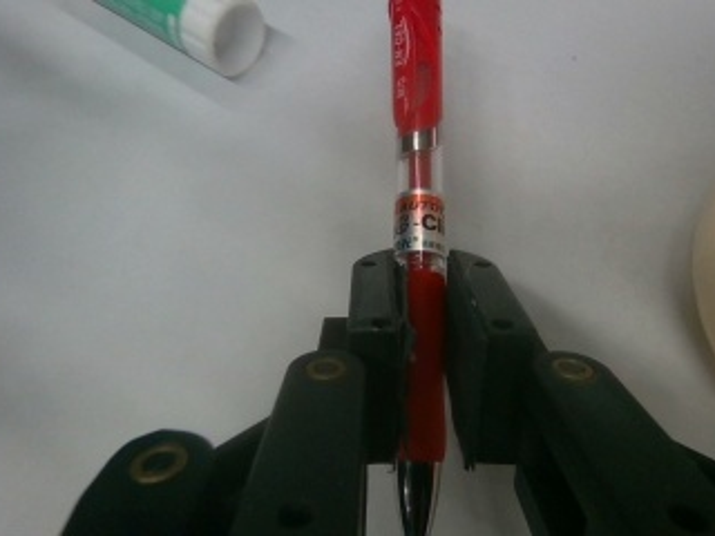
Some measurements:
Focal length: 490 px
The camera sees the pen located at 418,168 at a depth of 3.8 inches.
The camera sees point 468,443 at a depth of 3.1 inches.
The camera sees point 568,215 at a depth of 5.5 inches.
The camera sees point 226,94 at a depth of 6.7 inches.
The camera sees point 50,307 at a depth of 5.9 inches.
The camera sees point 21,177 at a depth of 6.7 inches.
